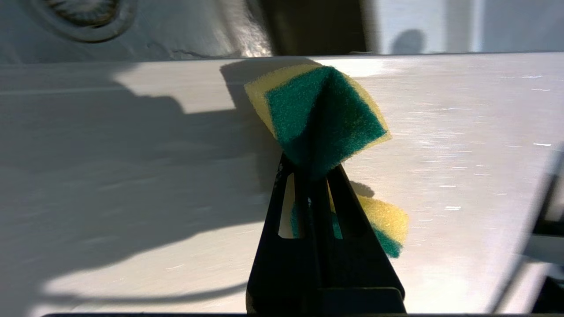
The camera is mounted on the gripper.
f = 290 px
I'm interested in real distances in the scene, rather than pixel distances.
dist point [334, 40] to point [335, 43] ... 0.5 cm
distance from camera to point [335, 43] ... 42.5 cm
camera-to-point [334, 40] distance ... 42.5 cm
